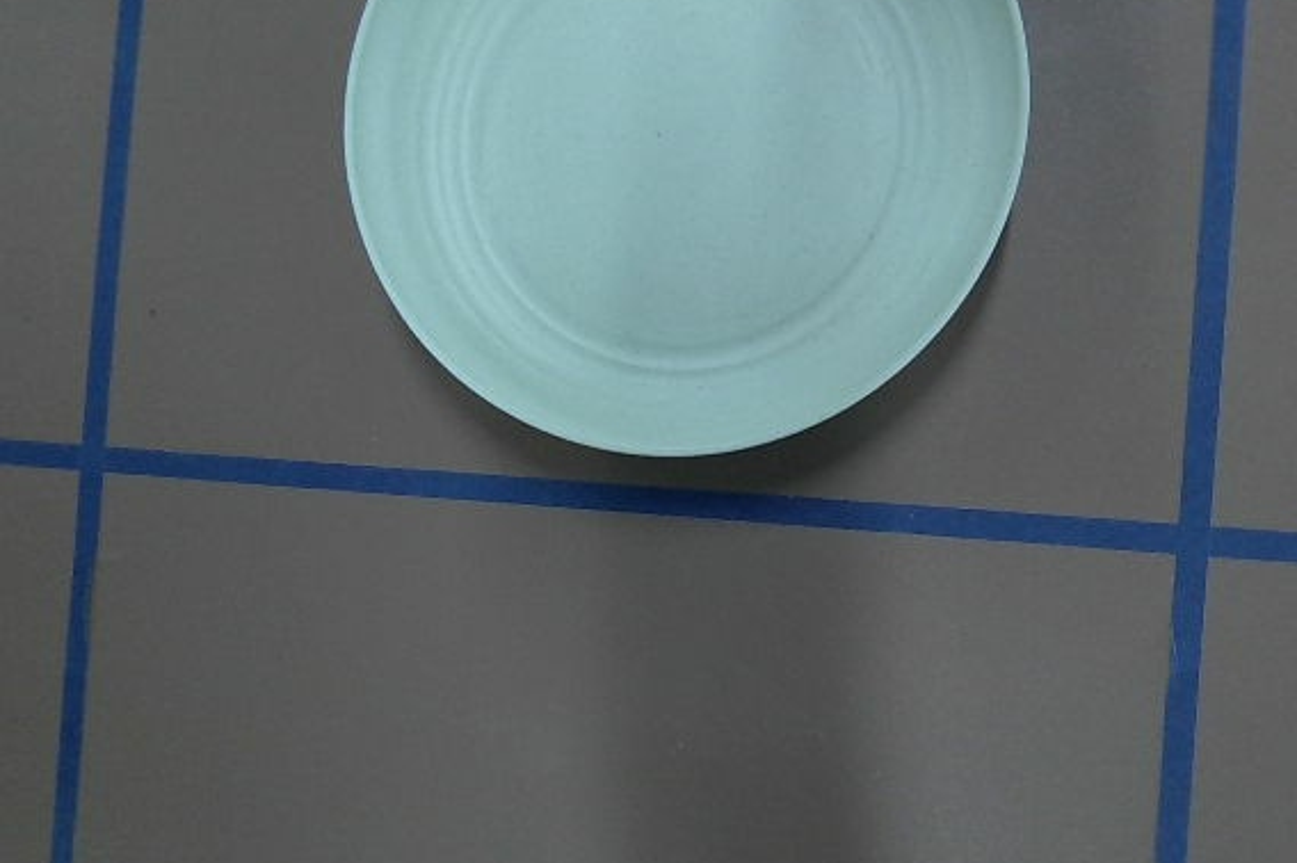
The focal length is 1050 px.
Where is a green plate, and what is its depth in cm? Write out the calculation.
Pixel: (681, 163)
Opposite edges: (350, 182), (1014, 182)
Apparent size = 1014 − 350 = 664 px
Physical size ≈ 22.4 cm
Depth = focal length × physical size ÷ apparent size = 1050 × 22.4 ÷ 664 = 35.4 cm
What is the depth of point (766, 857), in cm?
37.2
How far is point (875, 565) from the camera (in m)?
0.367
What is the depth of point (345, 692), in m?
0.394
